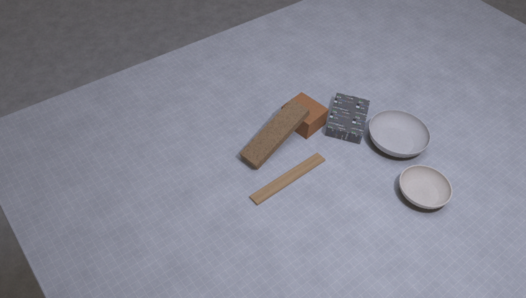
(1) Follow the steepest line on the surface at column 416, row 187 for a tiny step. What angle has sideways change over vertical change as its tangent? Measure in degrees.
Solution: 90°
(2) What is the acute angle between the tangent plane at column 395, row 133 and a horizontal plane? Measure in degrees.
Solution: 0°
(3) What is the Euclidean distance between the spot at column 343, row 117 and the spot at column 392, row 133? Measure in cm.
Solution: 13.8 centimeters
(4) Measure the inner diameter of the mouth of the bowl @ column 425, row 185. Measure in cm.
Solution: 11.6 centimeters
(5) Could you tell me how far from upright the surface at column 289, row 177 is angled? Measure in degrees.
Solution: 90°
